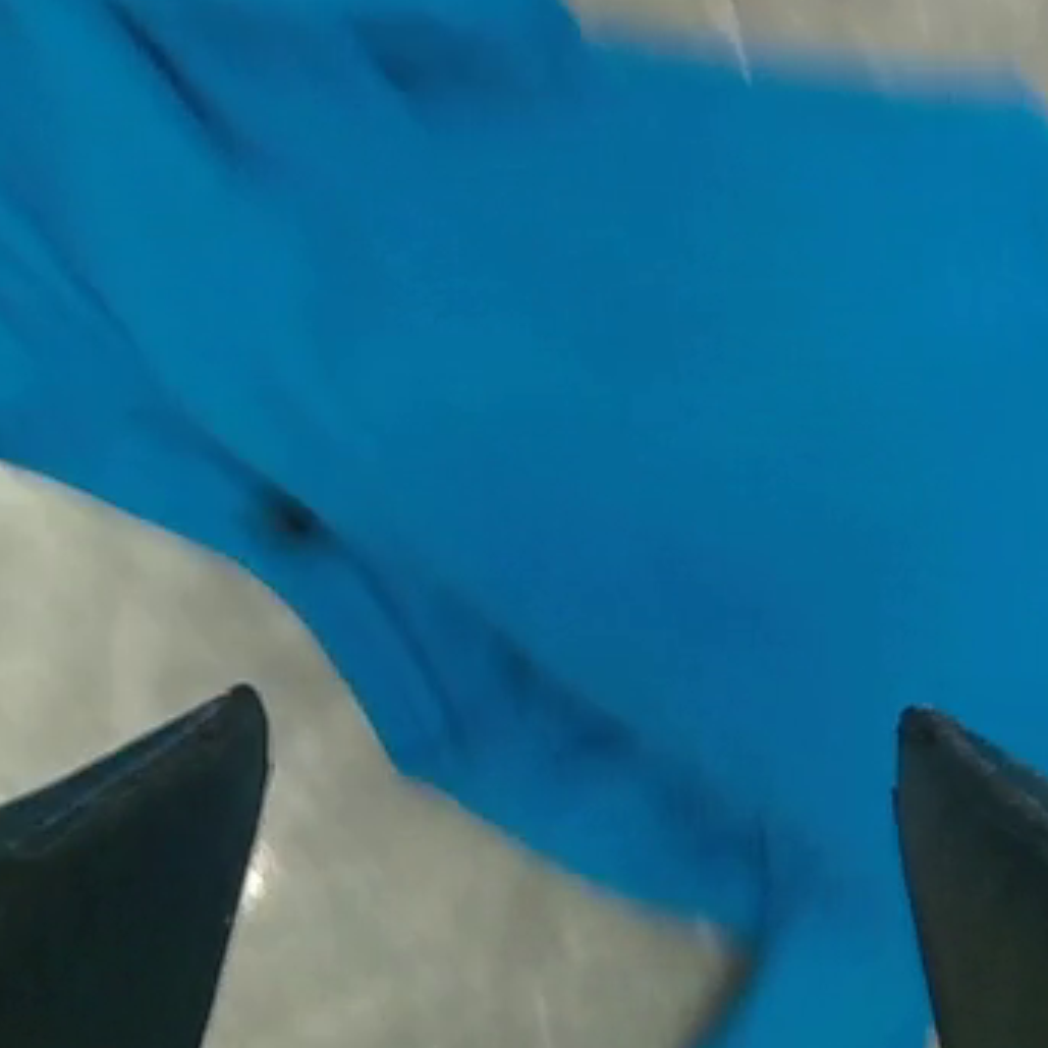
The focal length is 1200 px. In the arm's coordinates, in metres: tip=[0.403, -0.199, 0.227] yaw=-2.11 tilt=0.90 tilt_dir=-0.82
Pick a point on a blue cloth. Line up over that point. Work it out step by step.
Blue cloth: at (728, 414)
Going straight down, the gripper lands at: (381, 627)
Offset right in the image ≈ 0.103 m
Offset up in the image ≈ 0.064 m
Image right, in the arm's axes = (cos(yaw), sin(yaw)) = (cos(-2.11), sin(-2.11)) = (-0.513, -0.858)
Image up, in the arm's axes = (-sin(yaw), cos(yaw)) = (0.858, -0.513)
Move = offset right × image right + offset up × image up = 0.103 × (-0.513, -0.858) + 0.064 × (0.858, -0.513) = (0.002, -0.121) m
Target = tip + move = (0.403, -0.199) + (0.002, -0.121) = (0.405, -0.320) m
Length of the move = √(0.002² + (-0.121)²) = 0.121 m
Already lined up (within 0.02 m)? 0.121 ≥ 0.02, so no
